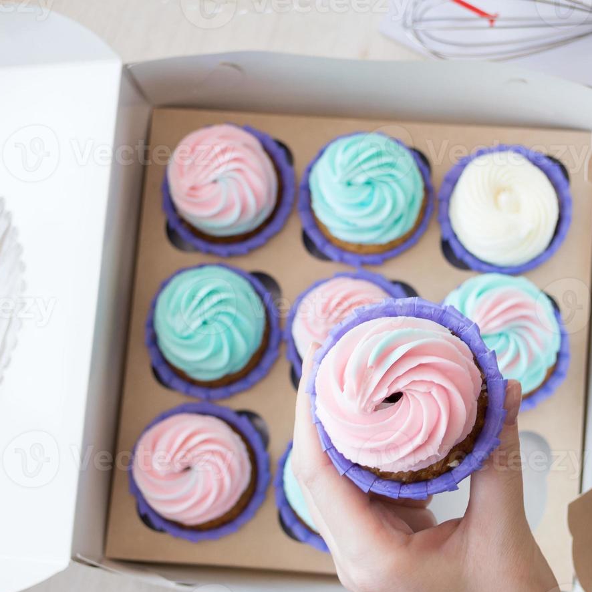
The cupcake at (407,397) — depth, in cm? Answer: The camera is 35.4cm from the cupcake at (407,397).
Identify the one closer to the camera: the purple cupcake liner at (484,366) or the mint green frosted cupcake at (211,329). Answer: The purple cupcake liner sits closer.
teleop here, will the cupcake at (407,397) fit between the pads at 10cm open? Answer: yes
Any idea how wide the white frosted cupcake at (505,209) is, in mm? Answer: 67mm
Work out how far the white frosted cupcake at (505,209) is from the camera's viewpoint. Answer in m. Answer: Approximately 0.505m.
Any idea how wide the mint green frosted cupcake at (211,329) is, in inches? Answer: 2.6in
